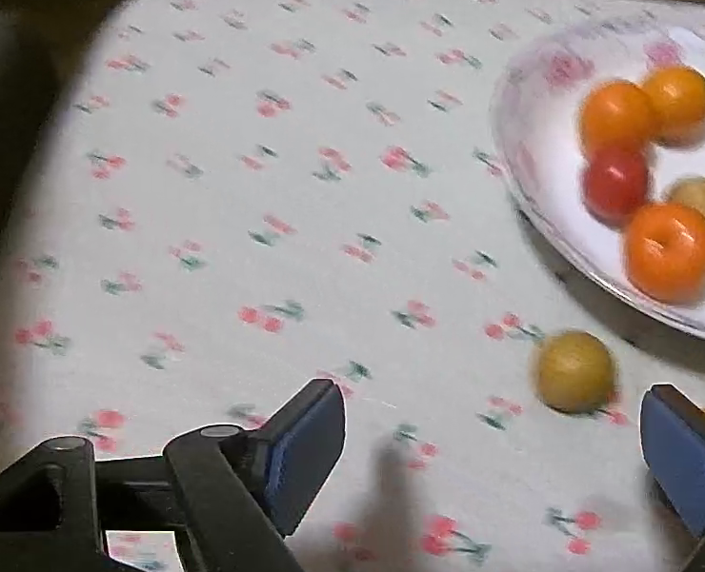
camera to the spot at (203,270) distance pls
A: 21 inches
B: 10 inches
B
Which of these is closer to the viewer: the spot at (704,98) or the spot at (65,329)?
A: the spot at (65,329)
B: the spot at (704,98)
A
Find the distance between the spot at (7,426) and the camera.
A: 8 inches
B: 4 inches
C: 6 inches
A
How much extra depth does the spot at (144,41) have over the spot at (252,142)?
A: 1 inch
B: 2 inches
B
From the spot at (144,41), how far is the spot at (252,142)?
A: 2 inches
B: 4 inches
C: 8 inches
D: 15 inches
B
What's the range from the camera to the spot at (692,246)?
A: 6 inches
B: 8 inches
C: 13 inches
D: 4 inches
B
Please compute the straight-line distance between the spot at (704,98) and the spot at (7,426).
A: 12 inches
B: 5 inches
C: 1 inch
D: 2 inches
A
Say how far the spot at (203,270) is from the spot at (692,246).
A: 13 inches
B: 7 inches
B
